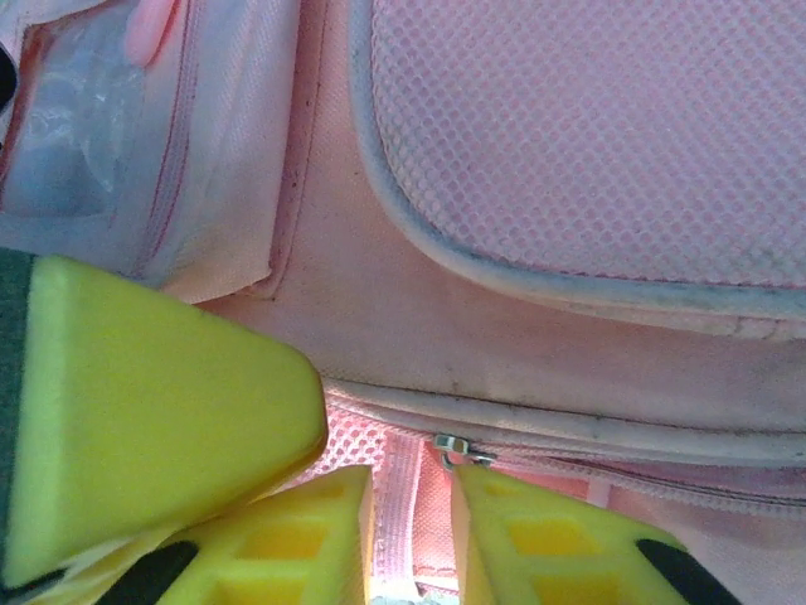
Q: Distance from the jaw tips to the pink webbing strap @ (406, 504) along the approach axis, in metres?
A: 0.016 metres
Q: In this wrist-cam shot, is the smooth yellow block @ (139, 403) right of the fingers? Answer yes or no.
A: no
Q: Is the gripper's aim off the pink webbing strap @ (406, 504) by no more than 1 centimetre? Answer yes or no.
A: no
